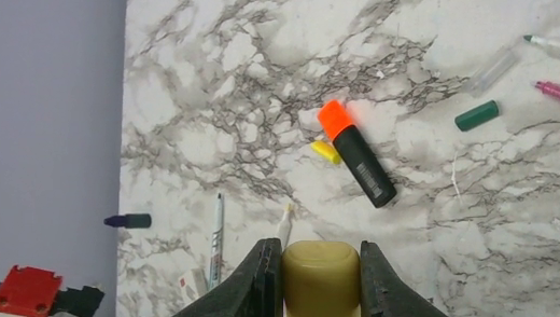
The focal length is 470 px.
Q: How much distance separates the camera from the surface at <148, 298>, in centimetres?
A: 64.7 cm.
Q: How much distance separates the camera from the surface at <542, 271>, in centimetres?
A: 29.3 cm.
Q: How much distance separates the camera from the surface at <266, 141>, in centimetres?
A: 50.1 cm.
Q: How much distance separates the camera from the surface at <239, 311>, in centimetres?
A: 8.8 cm.
Q: How much distance separates the camera from the surface at <264, 246>, in centimetres?
A: 13.6 cm.
Q: How much distance separates the camera from the surface at <162, 262>, in centimetres?
A: 62.9 cm.
Q: What's the range from the camera to the surface at <453, 311>, in centimetres?
A: 33.6 cm.
Q: What is the direct line distance between the surface at <148, 298> and the surface at <264, 246>, in centimetres?
A: 56.3 cm.
